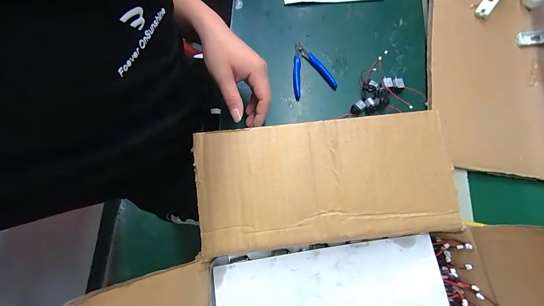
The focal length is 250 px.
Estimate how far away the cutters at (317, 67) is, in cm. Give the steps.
Edges: (298, 42), (298, 101)
Actual span ~ 11.2 cm
Span in the image = 101 - 42 = 59 px
Depth = focal length * actual span / span in the image = 250 * 11.2 / 59 = 47.5 cm
